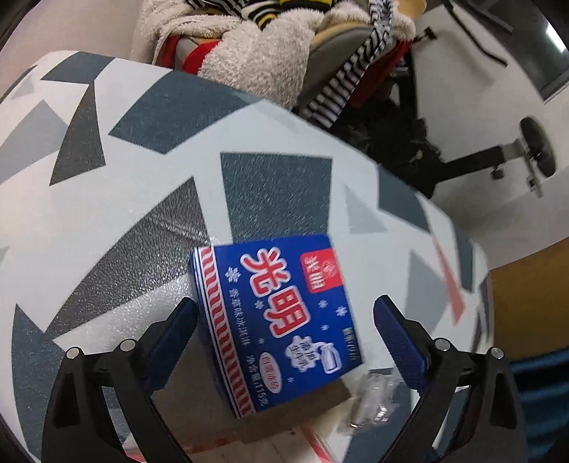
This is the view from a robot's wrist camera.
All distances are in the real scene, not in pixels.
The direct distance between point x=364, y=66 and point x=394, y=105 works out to 0.463 meters.
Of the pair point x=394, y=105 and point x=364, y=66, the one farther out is point x=394, y=105.
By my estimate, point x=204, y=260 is 0.097 meters from the camera.
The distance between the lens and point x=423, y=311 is 0.202 meters.
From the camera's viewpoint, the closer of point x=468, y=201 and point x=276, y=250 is point x=276, y=250.
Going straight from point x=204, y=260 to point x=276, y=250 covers 0.038 meters.
